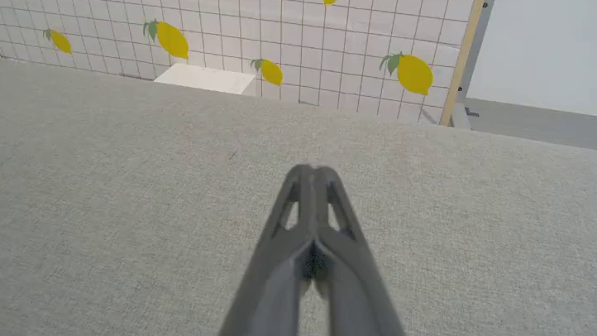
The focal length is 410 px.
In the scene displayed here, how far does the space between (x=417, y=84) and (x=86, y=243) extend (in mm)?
798

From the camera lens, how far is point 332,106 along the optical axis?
3.247 ft

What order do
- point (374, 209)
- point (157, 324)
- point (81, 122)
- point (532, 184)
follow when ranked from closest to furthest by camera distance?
point (157, 324) → point (374, 209) → point (532, 184) → point (81, 122)

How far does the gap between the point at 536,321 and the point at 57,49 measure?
1.248 metres

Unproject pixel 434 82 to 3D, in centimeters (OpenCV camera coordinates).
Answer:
(30.7, -19.2, 90.4)

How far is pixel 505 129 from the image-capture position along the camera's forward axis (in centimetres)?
111.2

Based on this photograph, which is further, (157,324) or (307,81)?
(307,81)

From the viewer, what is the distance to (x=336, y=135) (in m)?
0.404

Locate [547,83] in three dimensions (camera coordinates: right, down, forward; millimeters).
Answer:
(636, -215, 1017)

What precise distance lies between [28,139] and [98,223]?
14.8cm

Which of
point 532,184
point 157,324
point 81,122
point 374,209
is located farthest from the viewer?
point 81,122

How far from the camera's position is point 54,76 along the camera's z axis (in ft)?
1.615

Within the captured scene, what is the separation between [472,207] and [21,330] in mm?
315

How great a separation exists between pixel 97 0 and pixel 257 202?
3.019ft

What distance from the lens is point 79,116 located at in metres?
0.408

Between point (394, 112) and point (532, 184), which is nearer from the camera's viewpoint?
point (532, 184)

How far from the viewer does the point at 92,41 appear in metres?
1.057

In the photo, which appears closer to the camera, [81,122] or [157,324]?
[157,324]

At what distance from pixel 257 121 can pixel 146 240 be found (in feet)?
0.591

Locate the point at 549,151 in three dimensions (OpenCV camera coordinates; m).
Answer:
(0.254, -0.017, 0.409)

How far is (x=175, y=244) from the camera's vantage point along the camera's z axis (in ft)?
0.922

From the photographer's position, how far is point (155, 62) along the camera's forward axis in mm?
1049

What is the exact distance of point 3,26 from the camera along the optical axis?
1093 mm
